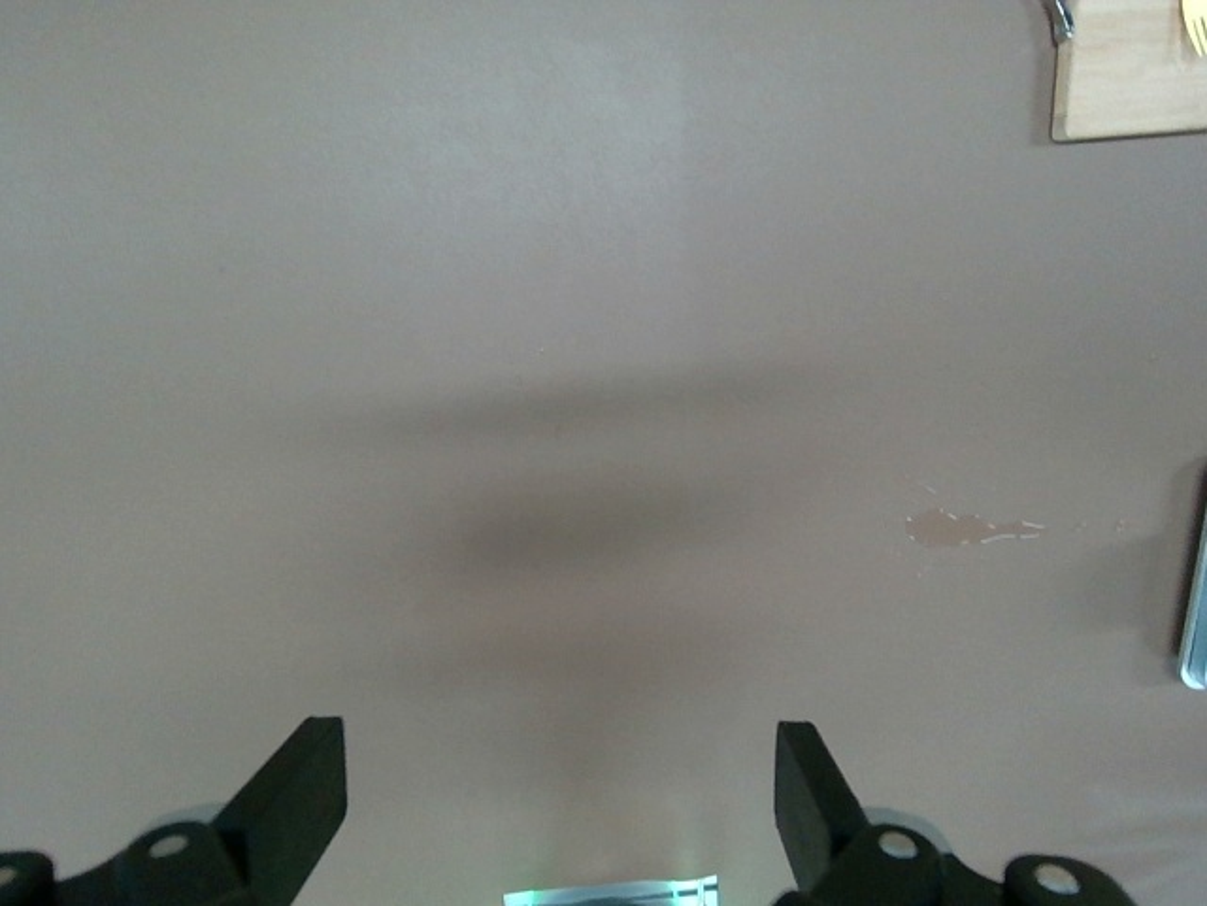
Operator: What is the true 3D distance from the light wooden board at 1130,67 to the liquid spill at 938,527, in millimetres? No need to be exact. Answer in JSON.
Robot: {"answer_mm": 340}
